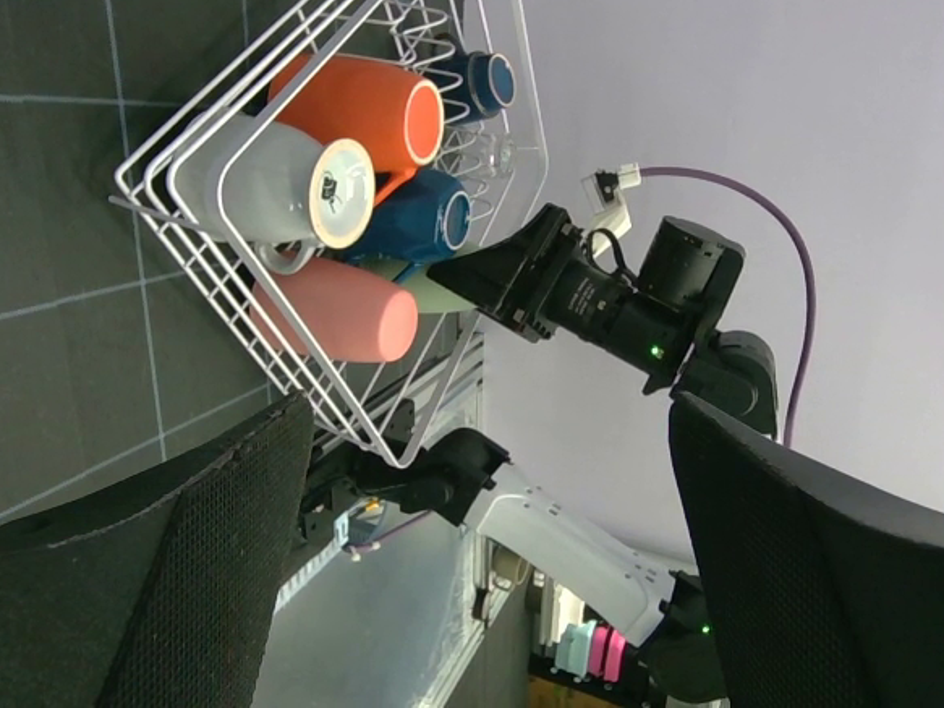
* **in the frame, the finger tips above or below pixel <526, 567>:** Above.
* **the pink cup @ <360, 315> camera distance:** 0.44 meters.
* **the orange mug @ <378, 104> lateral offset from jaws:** Left: 0.08 meters.
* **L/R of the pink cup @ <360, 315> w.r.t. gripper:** Left.
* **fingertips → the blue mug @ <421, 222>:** 0.35 meters.
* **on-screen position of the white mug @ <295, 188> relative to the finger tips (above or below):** Above.
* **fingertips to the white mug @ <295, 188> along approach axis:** 0.21 meters.
